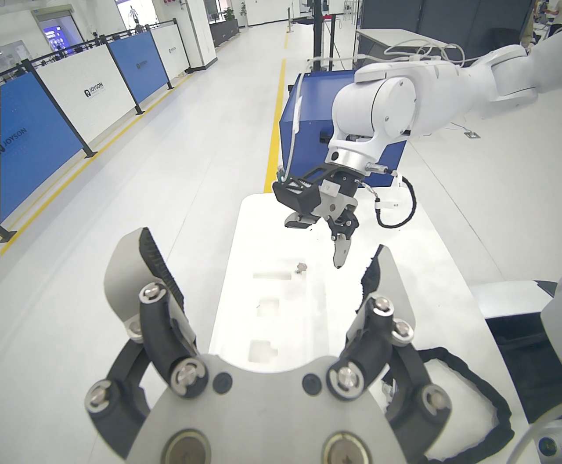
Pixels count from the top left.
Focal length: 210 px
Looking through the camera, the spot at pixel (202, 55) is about 4.83 metres away.
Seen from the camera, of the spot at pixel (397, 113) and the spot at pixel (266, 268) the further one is the spot at pixel (266, 268).
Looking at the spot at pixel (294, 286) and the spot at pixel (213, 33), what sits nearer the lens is the spot at pixel (294, 286).
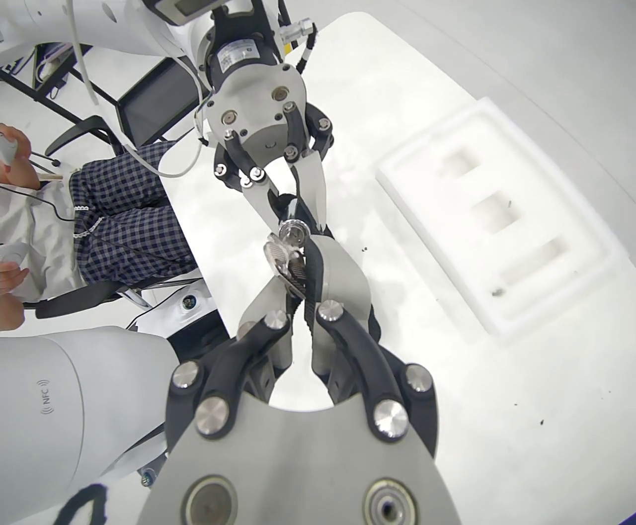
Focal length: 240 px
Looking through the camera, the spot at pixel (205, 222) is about 0.50 metres away.
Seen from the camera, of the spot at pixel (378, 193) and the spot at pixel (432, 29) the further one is the spot at pixel (432, 29).
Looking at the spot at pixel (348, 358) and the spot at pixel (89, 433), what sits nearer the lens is the spot at pixel (348, 358).
